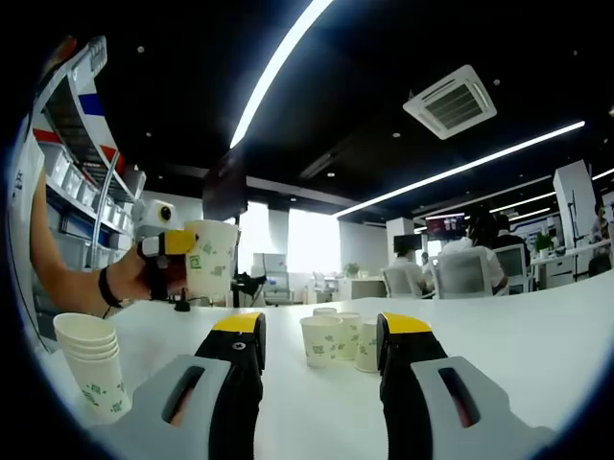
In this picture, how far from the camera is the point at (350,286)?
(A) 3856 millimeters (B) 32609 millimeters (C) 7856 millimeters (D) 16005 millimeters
(A)

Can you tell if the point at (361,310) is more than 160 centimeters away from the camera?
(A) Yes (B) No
(B)

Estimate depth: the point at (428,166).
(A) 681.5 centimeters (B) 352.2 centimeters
(B)

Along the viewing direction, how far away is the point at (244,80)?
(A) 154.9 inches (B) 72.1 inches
(B)

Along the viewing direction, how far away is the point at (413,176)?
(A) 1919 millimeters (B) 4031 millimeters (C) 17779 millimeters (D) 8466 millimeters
(B)

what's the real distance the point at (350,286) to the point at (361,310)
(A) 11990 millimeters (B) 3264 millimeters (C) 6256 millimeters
(B)

